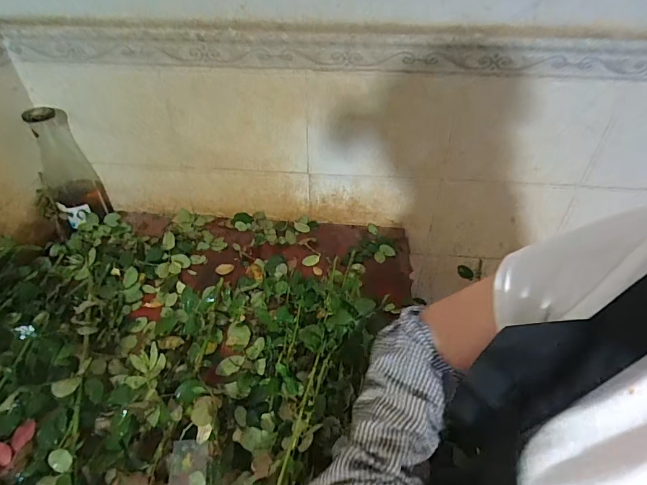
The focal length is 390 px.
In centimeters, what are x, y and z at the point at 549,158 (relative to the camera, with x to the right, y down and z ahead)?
(55.4, -20.6, 96.8)

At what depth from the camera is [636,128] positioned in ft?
2.97

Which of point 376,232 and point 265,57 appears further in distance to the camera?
point 376,232

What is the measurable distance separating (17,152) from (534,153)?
1.24 m

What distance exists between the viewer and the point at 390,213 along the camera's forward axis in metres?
1.11

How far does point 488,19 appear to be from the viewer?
2.851 ft

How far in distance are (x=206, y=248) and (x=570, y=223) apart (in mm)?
969

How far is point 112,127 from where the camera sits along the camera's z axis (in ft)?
3.21

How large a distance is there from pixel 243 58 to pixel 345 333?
0.62 m

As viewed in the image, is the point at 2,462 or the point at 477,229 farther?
the point at 477,229

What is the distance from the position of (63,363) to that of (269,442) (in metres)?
0.39

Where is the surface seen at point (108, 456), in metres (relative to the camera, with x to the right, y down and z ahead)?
(-0.322, 0.320, 0.589)

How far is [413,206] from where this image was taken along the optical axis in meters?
1.09

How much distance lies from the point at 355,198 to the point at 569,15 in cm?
65.8

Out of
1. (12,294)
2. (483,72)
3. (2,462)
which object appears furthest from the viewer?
(483,72)

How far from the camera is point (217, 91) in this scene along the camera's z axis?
35.30 inches

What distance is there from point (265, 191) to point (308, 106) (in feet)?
0.85

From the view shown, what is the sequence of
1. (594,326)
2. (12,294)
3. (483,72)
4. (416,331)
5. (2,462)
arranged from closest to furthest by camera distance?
(594,326) → (416,331) → (2,462) → (12,294) → (483,72)

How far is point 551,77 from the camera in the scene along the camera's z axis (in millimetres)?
840

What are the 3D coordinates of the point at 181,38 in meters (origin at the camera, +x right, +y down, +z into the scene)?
(-0.298, -0.426, 0.825)

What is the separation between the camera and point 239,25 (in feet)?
2.63

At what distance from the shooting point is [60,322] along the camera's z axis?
0.83 m
